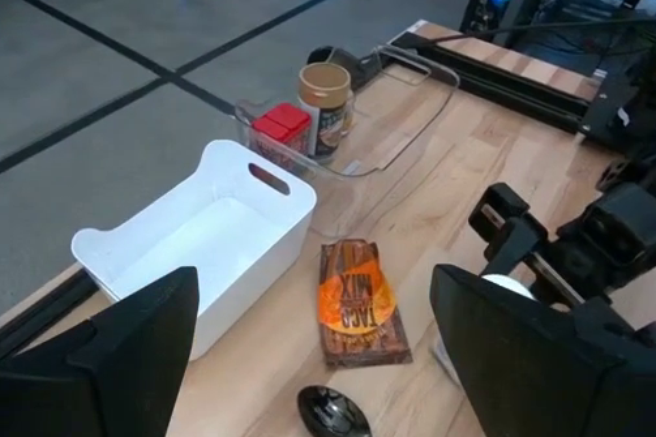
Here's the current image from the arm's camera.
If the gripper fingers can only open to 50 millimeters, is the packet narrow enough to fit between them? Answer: no
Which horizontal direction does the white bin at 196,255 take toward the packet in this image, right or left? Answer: right
